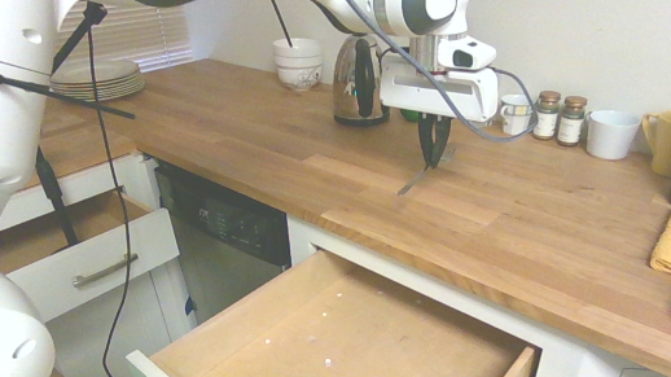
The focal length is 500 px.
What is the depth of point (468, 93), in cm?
75.8
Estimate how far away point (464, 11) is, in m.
0.727
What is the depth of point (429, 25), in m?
0.657
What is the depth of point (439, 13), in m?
0.659
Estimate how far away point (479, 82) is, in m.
0.732
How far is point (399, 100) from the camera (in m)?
0.836
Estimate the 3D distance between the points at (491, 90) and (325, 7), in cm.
26.6
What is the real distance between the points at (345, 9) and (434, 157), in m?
0.281
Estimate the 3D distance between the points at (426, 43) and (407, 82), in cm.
8.9
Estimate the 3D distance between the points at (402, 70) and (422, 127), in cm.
9.8
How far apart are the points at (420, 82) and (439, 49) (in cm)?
7.7
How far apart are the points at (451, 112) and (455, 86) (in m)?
0.040
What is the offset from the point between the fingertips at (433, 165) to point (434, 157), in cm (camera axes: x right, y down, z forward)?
-0.1, -1.0, -2.1
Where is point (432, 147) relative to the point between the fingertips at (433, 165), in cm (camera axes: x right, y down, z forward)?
-0.5, -2.8, -1.9
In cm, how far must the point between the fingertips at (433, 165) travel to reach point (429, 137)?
5.3
